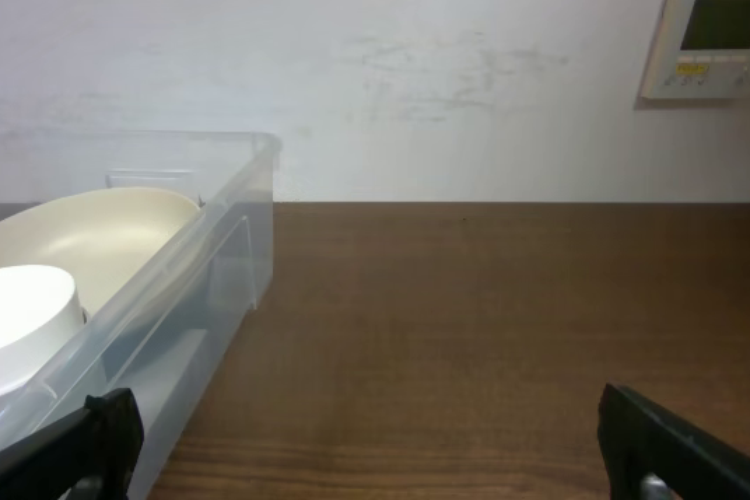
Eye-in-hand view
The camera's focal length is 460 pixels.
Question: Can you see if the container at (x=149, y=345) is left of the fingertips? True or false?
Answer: true

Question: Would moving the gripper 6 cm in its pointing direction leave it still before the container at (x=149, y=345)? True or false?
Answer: true

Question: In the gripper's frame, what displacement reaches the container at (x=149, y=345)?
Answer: left 10.7 cm, then down 7.0 cm, then forward 11.5 cm

